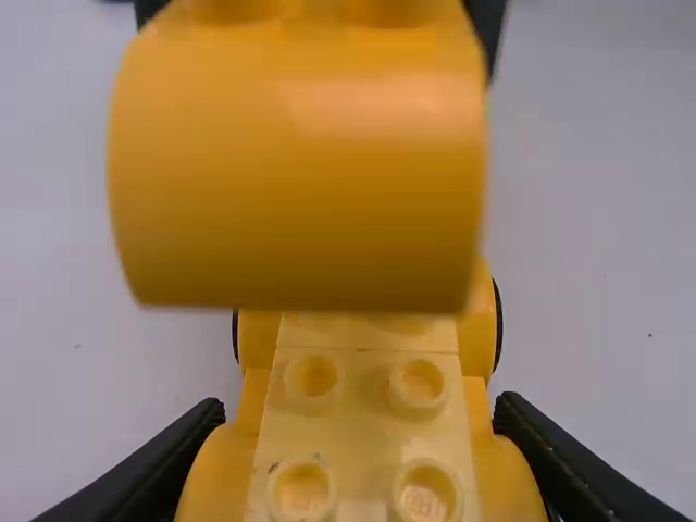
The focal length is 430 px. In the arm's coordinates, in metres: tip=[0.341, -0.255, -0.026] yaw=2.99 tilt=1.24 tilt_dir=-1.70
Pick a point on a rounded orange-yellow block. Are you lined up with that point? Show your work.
Rounded orange-yellow block: pixel (298, 196)
Going straight down, the gripper lands at: (359, 419)
Offset right in the image ≈ 0.000 m
Offset up in the image ≈ -0.012 m (as if seen from straight overhead; perspective puts the point's pixel above the landing spot)
Image right, in the arm's axes = (cos(yaw), sin(yaw)) = (cos(2.99), sin(2.99)) = (-0.989, 0.151)
Image up, in the arm's axes = (-sin(yaw), cos(yaw)) = (-0.151, -0.989)
Move = offset right * image right + offset up * image up = 0.000 * (-0.989, 0.151) + (-0.012) * (-0.151, -0.989) = (0.002, 0.012) m
Target = tip + move = (0.341, -0.255) + (0.002, 0.012) = (0.343, -0.243) m
Length of the move = sqrt(0.002^2 + 0.012^2) = 0.012 m
Lined up (within 0.02 m)? 0.012 < 0.02, so yes
